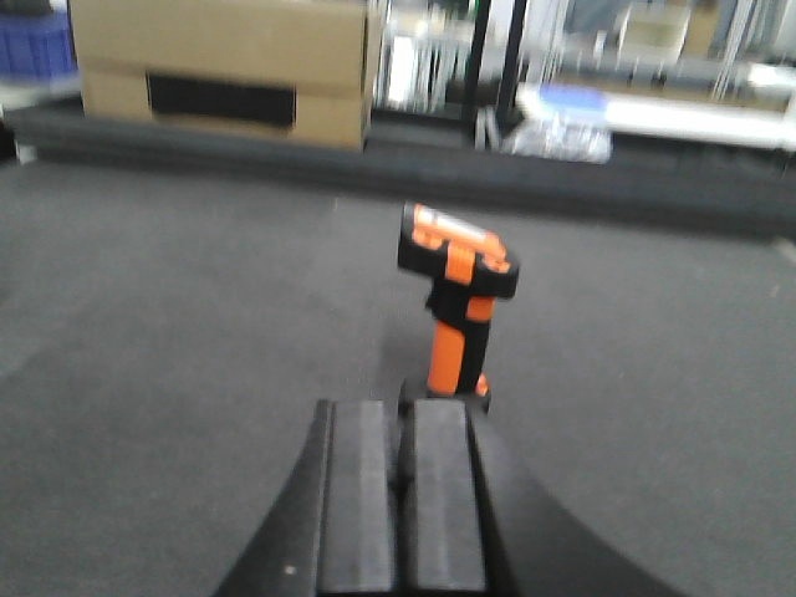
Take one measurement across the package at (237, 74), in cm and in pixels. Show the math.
Actual span ≈ 48.8 cm
Edge pixels: (82, 74), (374, 74)
Span in pixels = 374 - 82 = 292 px
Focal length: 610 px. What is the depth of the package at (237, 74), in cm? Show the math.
Distance = focal length × actual span / span in pixels = 610 × 48.8 / 292 = 101.9 cm
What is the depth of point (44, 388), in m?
0.525
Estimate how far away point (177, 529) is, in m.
0.411
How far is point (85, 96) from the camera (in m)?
1.039
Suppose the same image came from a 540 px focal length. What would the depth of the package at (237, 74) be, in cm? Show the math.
Distance = focal length × actual span / span in pixels = 540 × 48.8 / 292 = 90.2 cm
